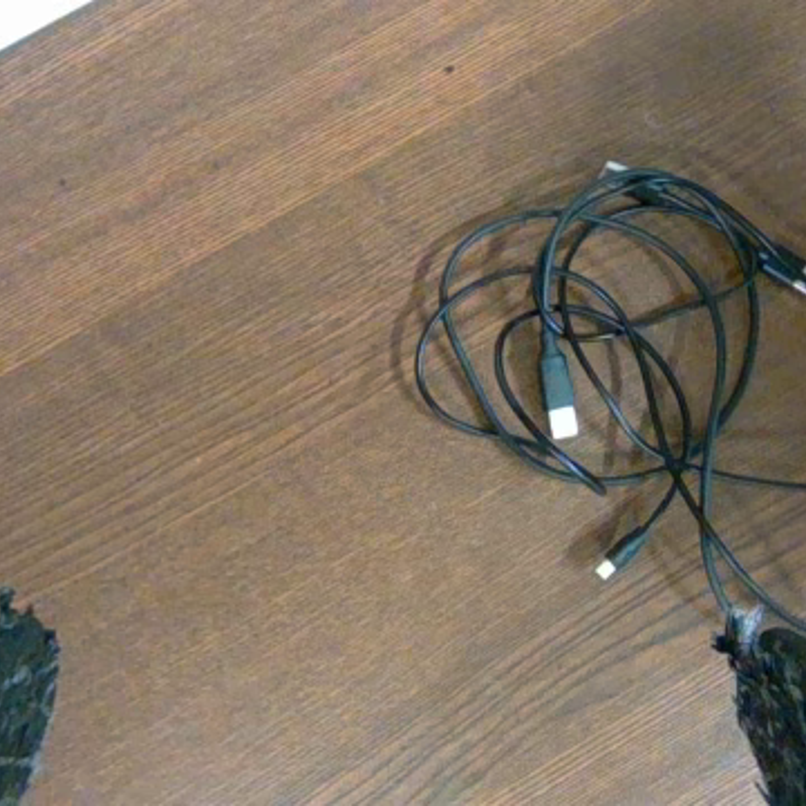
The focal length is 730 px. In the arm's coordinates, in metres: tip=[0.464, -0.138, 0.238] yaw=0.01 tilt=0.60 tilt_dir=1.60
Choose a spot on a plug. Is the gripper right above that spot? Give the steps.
Plug: pixel (558, 399)
Spot straight below the gripper: (419, 550)
Gap right in the picture ≈ 0.065 m
Gap up in the picture ≈ 0.070 m
Picture right, in the arm's axes = (cos(yaw), sin(yaw)) = (cos(0.01), sin(0.01)) = (1.000, 0.010)
Picture up, in the arm's axes = (-sin(yaw), cos(yaw)) = (-0.010, 1.000)
Move = gap right × picture right + gap up × picture up = 0.065 × (1.000, 0.010) + 0.070 × (-0.010, 1.000) = (0.064, 0.071) m
New position = tip + move = (0.464, -0.138) + (0.064, 0.071) = (0.528, -0.067) m
Distance to move = √(0.064² + 0.071²) = 0.096 m
Lined up (within 0.02 m)? 0.096 ≥ 0.02, so no
